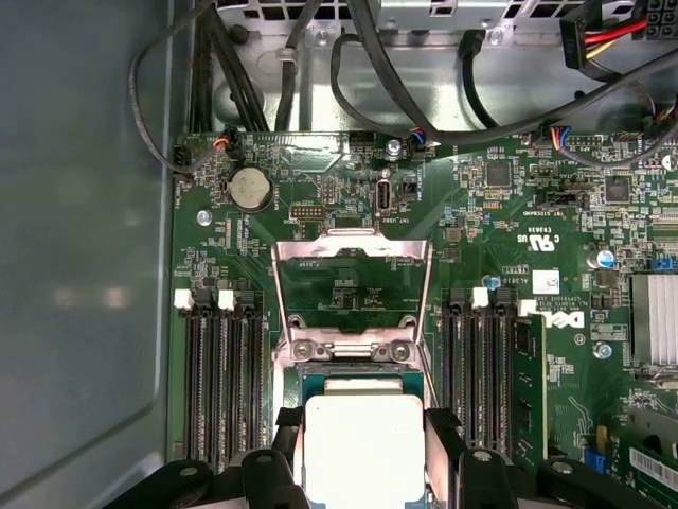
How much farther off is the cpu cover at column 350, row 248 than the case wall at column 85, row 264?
6.2 centimeters

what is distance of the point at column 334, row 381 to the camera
14.8 centimeters

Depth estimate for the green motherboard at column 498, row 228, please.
20.5 centimeters

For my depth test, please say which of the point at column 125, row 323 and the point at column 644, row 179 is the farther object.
the point at column 644, row 179

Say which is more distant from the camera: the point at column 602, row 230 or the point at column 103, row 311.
the point at column 602, row 230

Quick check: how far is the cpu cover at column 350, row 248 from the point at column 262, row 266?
4.4 centimeters

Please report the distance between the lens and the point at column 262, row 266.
20.8 centimeters

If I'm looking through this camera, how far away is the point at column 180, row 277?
20.9 centimeters

